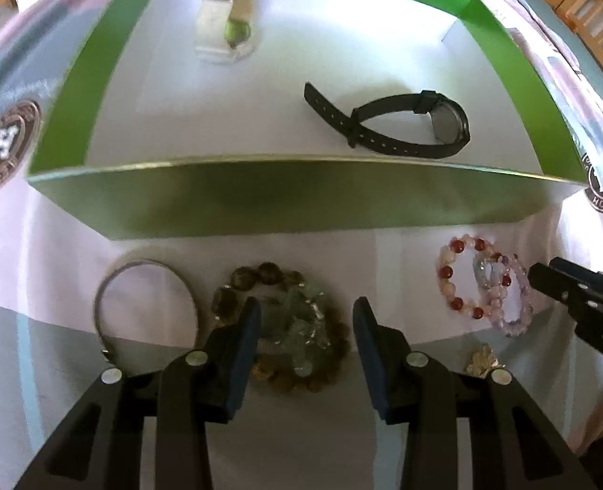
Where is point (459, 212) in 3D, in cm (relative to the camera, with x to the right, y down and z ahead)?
(8.3, -1.6, 13.6)

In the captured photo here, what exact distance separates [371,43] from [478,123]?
112 mm

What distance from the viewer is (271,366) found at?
12.4 centimetres

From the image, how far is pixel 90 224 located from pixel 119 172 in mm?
55

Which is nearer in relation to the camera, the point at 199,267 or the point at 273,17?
the point at 199,267

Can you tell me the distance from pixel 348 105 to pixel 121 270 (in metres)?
0.164

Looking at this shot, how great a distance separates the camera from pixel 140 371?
11.4 centimetres

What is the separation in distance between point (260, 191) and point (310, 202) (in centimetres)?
2.1

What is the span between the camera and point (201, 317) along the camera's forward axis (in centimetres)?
12.6

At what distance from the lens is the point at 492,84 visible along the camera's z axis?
177 millimetres

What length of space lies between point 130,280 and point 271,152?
0.099 metres

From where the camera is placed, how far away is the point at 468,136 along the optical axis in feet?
0.490

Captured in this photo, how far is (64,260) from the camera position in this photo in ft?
0.383

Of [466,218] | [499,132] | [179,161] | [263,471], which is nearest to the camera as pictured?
[179,161]

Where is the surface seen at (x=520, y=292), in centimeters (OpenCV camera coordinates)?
(15.5, 3.6, 16.2)

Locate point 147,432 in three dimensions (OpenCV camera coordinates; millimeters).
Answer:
(-76, 94, 107)

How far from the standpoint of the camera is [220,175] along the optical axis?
7.7 cm

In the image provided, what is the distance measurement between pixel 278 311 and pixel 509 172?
0.381ft

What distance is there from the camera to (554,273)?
13.5 cm

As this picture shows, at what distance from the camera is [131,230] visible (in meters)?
0.115

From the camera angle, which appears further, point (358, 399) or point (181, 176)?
point (358, 399)

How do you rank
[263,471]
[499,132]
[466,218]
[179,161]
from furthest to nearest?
[499,132], [466,218], [263,471], [179,161]

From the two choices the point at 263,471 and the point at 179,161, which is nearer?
the point at 179,161
